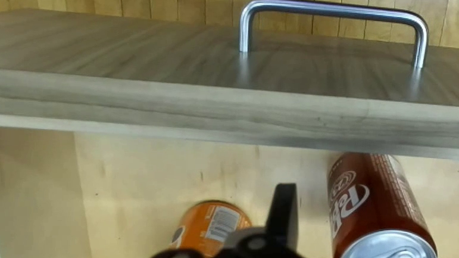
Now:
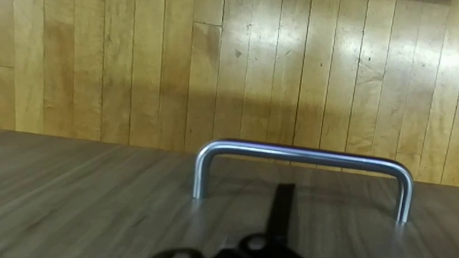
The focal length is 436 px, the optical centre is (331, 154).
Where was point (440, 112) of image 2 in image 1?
[457, 6]
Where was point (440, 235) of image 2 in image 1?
[452, 75]
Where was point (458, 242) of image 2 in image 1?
out of view
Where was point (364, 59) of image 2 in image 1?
out of view
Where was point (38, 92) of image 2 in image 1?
[60, 4]
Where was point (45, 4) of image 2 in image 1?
out of view
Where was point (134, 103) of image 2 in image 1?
[153, 12]
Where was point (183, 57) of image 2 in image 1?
out of view
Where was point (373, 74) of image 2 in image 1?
out of view
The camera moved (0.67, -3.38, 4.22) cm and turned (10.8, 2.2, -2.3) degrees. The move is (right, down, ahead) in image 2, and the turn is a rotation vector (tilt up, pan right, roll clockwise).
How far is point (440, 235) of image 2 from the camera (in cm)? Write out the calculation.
In image 1: (452, 75)
Lens distortion: small
Corrected for the turn = (452, 75) rotated by (-10.8, -2.2, 2.3) degrees = (434, 163)
Parallax in y = 163 − 235 = -72 px
Pixels from centre = 163 − 154 = 9 px
Depth = (focal length × move down − pixels from centre × move ahead) ÷ parallax = (436 × (-3.38) − 9 × 4.22) ÷ (-72) = (-1473.68 − 37.98) ÷ (-72) = -1511.66 ÷ (-72) = 21.0 cm
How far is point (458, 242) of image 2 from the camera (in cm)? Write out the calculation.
In image 1: out of view, so can't triangulate
Estimated depth ≈ 20.8 cm
